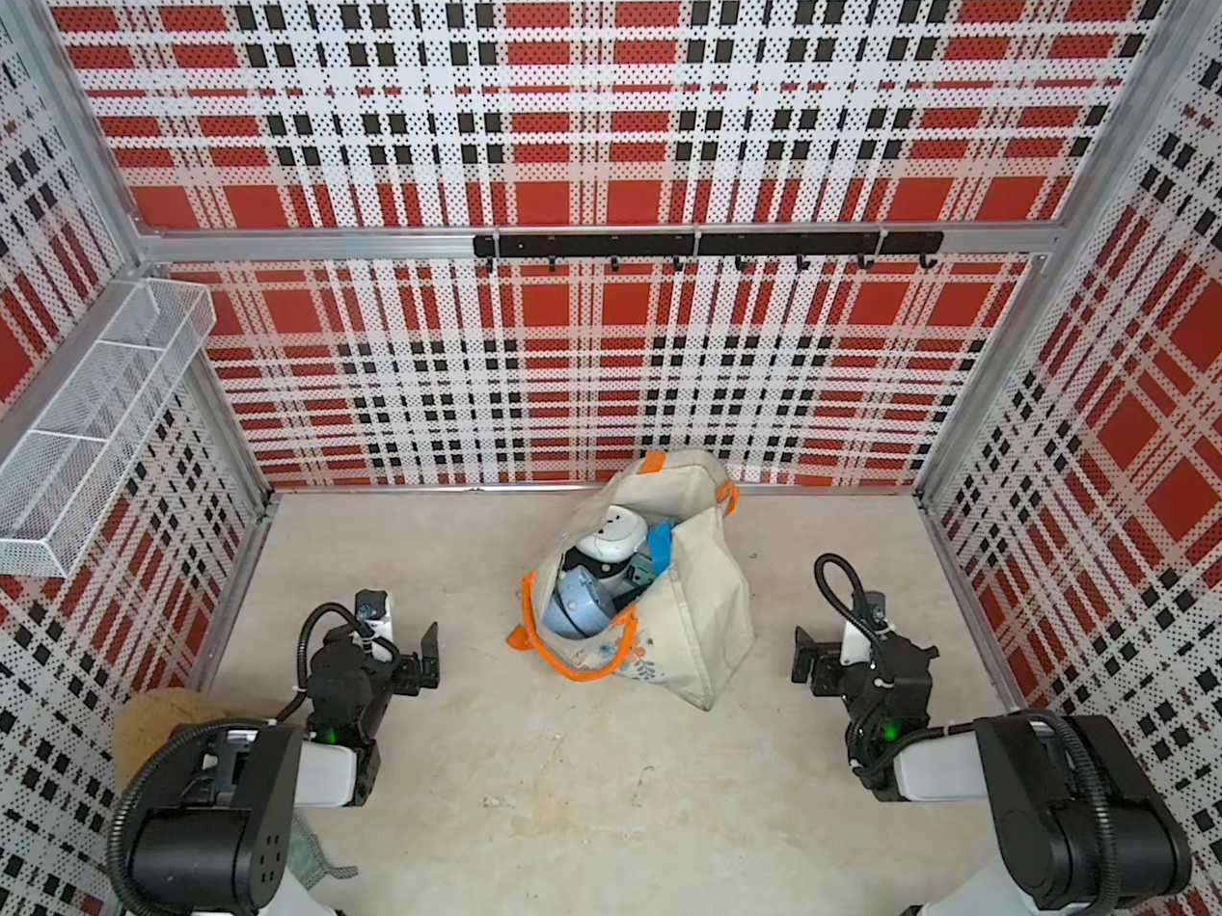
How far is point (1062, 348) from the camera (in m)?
0.946
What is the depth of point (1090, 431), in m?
0.893
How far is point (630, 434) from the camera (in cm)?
121.4
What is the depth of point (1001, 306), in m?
1.002
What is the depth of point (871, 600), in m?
0.806
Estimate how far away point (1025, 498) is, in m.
1.021
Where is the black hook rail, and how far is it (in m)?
(732, 241), 0.885 m
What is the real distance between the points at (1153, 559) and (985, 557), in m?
0.314
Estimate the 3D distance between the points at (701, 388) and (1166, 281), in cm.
57.2
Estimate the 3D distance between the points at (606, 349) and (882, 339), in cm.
41.0
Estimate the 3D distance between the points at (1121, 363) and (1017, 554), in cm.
30.2
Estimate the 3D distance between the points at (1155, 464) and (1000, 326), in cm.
32.3
